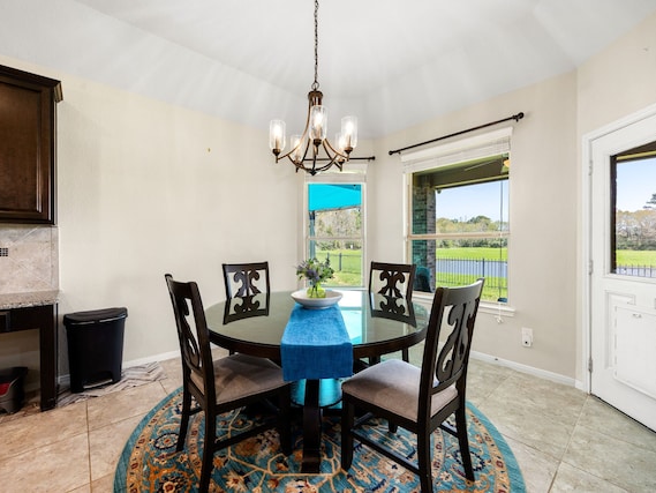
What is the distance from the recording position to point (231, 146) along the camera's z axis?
3602mm

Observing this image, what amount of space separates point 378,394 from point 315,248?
291 centimetres

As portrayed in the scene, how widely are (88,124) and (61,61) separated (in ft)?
1.61

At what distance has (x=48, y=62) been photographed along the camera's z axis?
2.40 m

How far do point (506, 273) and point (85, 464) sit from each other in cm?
365

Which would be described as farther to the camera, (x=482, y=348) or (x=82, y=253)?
(x=482, y=348)

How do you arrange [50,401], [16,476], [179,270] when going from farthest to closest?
[179,270] → [50,401] → [16,476]

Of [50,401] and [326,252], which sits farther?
[326,252]

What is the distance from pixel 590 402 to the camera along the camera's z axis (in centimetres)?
243

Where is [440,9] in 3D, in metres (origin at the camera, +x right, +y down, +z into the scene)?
(0.87, -1.83, 2.38)

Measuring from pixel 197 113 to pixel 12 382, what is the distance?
2.88m

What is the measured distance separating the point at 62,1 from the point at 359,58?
2422mm

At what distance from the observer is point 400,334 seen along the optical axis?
1599 millimetres

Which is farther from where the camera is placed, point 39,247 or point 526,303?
point 526,303

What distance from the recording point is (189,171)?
327cm

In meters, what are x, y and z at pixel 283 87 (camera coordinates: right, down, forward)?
(-0.53, -1.84, 3.47)

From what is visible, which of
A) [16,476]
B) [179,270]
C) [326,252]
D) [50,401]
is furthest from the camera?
[326,252]

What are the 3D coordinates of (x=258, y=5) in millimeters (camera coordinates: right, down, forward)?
(-528, -1822, 2256)

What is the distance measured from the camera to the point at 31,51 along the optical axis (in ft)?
7.54

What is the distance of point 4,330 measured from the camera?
1.94 meters

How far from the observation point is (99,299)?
106 inches

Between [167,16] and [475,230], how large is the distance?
3522mm

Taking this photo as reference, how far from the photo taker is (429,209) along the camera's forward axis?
384 centimetres
